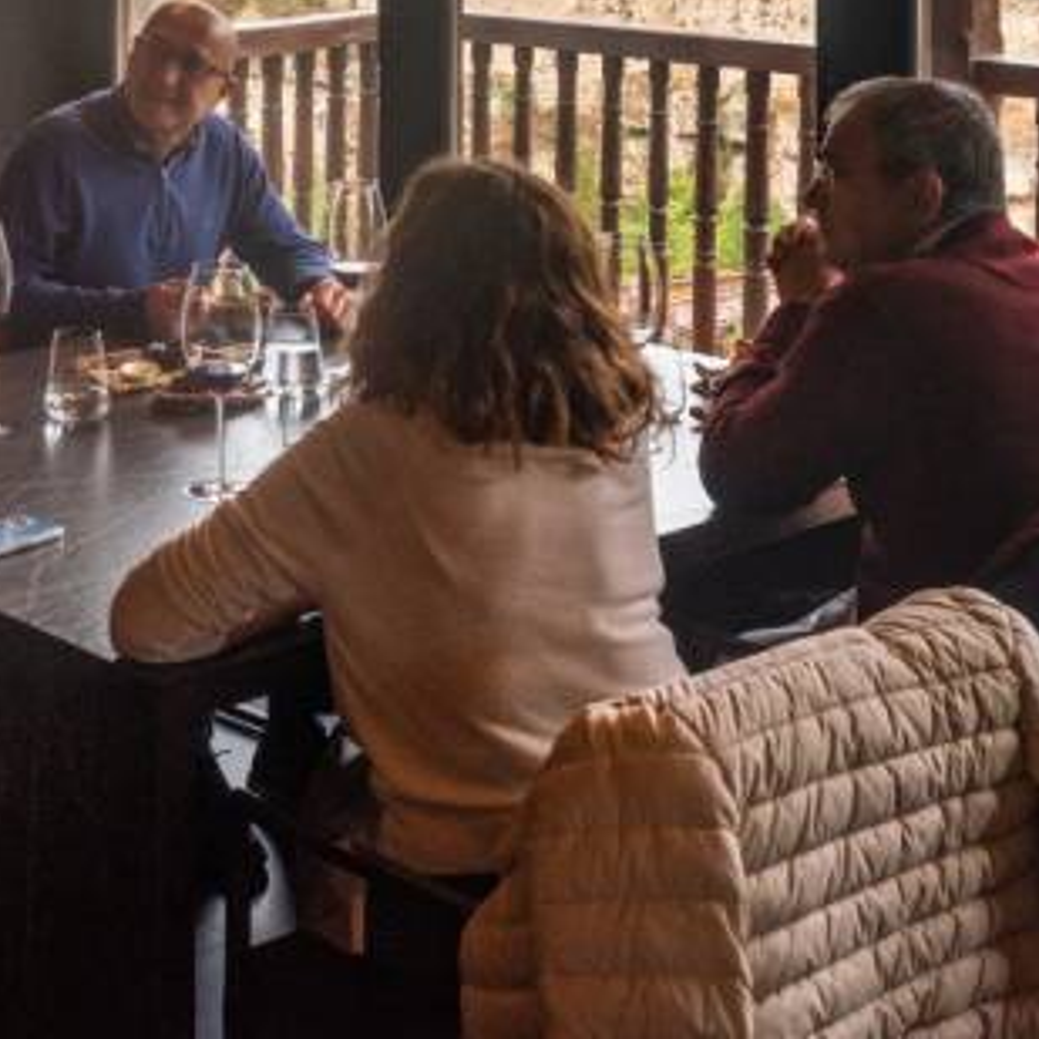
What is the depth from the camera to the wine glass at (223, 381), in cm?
275.6
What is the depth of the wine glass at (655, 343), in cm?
292.8
